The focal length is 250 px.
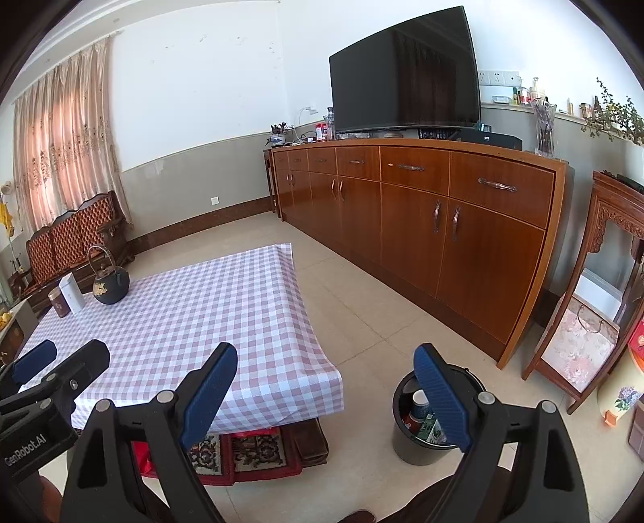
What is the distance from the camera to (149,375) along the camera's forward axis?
340 mm

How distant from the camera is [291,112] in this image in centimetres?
239.7

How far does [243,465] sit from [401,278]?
1033mm

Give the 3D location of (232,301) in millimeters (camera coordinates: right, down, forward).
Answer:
(-207, 53, 525)

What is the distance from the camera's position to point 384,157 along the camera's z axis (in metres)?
0.978

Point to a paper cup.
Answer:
(420, 400)

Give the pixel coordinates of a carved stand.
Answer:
(584, 322)

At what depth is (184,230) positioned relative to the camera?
2.492 metres

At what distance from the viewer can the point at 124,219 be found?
6.594 ft

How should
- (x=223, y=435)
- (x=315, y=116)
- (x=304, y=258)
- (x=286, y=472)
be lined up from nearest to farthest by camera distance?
1. (x=286, y=472)
2. (x=223, y=435)
3. (x=304, y=258)
4. (x=315, y=116)

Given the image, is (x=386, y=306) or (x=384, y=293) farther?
(x=384, y=293)

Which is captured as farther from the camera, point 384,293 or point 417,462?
point 384,293

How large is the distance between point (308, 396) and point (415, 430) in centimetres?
43.0

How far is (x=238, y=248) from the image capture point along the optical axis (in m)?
2.023

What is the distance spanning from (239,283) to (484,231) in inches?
30.18

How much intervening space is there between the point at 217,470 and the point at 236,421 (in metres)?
0.328

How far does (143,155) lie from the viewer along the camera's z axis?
1902mm

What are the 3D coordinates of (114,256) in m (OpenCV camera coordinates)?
(-1.949, -0.192, 1.671)

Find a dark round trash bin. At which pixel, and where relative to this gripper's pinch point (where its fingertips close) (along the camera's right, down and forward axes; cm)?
(407,447), offset (20.6, 39.1, 36.0)

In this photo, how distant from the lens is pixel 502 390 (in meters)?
0.656
